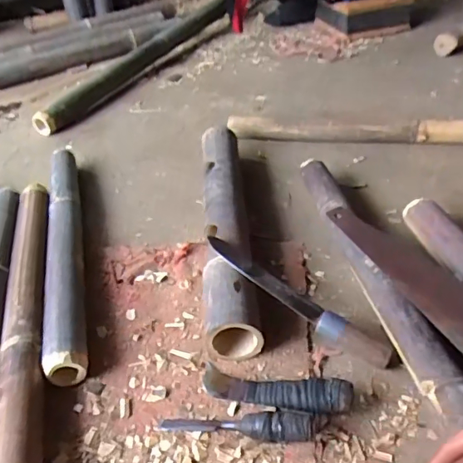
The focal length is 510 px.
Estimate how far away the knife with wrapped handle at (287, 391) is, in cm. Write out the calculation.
Endpoints: (202, 380), (353, 399)
True size ≈ 20.2 cm
Apparent size = √((353 − 202)² + (399 − 380)²) = 152 px
Depth = focal length × true size ÷ apparent size = 510 × 20.2 ÷ 152 = 67.8 cm
